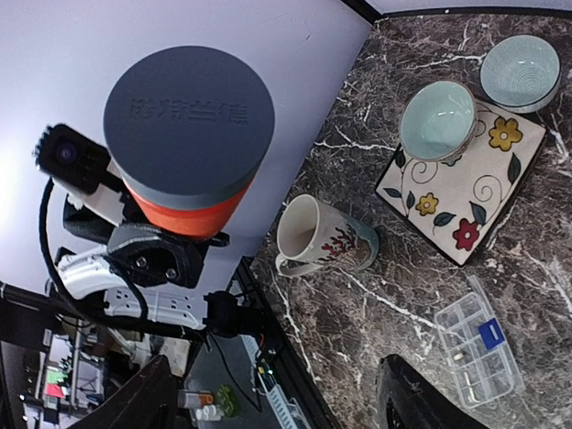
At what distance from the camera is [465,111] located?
1.150 ft

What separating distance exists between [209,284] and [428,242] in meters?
0.621

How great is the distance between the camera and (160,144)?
81mm

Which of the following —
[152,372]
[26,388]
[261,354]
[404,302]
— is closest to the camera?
[152,372]

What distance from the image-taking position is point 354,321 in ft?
1.544

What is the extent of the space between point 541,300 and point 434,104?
0.286 meters

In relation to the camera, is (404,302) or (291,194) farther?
(291,194)

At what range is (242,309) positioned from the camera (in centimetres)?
63.1

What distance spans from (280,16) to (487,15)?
1.417ft

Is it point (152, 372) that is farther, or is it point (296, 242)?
point (296, 242)

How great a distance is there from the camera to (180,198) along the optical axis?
8.1 centimetres

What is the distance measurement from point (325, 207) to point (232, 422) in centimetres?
58.9

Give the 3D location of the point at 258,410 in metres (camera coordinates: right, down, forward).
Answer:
(-0.057, 0.420, 0.583)

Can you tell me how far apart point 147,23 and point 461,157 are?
2.024ft

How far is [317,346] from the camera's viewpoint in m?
0.517

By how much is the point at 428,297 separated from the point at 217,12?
654 mm

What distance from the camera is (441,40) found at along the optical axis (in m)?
0.461

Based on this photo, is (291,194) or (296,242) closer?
(296,242)

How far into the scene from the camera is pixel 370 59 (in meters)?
0.620

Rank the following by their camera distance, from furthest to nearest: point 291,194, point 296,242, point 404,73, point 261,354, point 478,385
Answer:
point 291,194 > point 261,354 > point 404,73 > point 296,242 > point 478,385

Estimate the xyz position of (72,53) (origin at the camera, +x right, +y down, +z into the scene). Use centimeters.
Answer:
(-42.4, -32.4, 47.1)

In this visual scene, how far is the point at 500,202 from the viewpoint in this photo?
0.314m

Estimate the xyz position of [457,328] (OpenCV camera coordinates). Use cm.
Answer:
(21.0, 13.8, 32.6)
